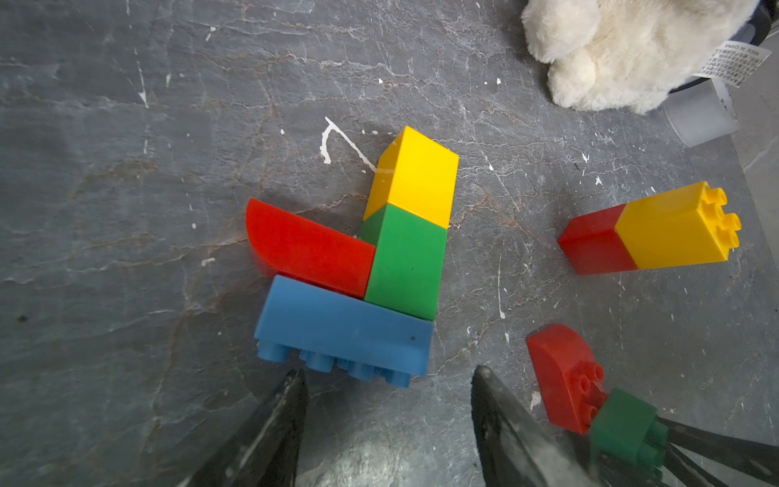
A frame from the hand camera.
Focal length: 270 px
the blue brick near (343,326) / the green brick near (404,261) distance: 0.034 metres.
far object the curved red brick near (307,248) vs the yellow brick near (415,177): The yellow brick.
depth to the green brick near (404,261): 0.112 metres.
